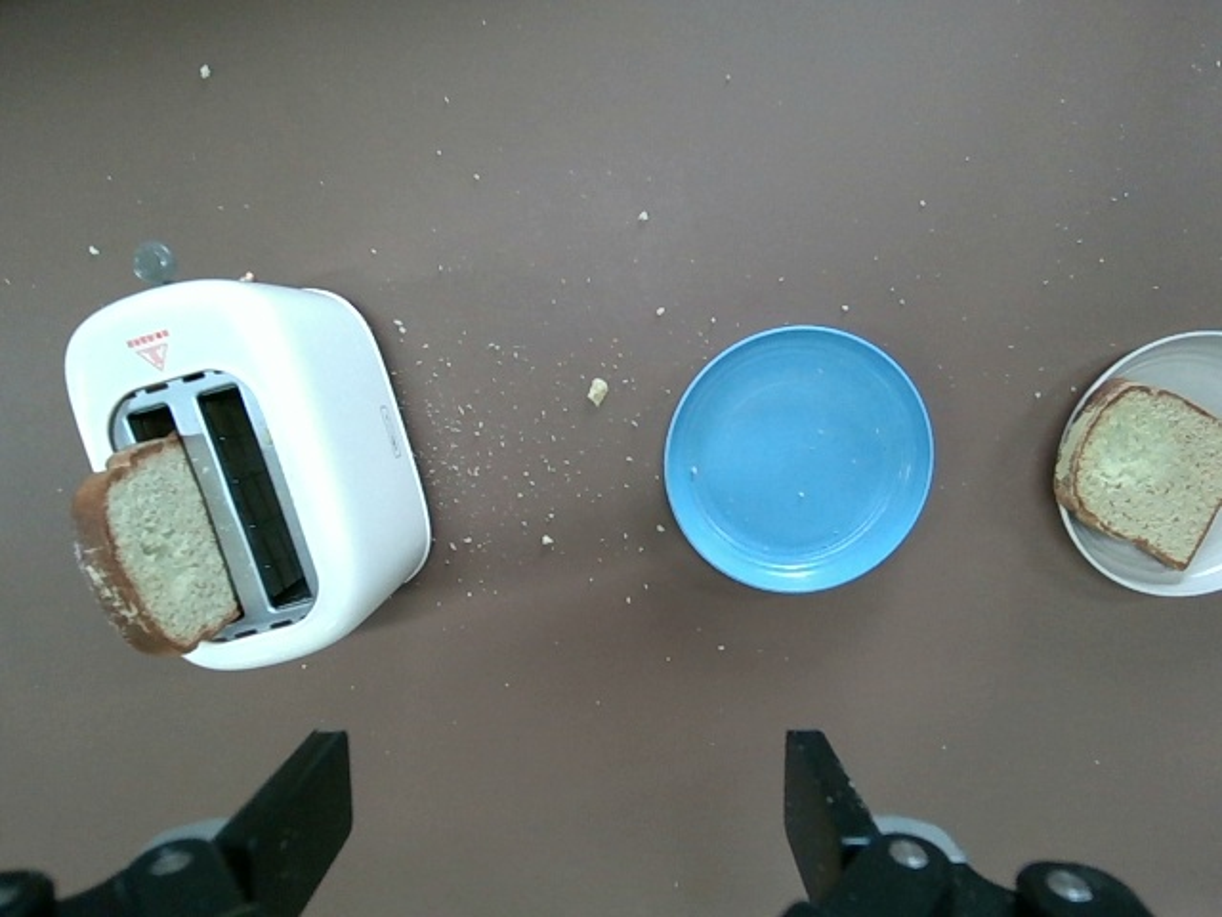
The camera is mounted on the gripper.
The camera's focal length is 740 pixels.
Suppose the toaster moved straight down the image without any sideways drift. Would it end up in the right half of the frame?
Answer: no
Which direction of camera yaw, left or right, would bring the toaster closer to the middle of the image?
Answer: left
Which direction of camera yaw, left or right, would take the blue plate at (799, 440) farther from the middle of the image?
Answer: left
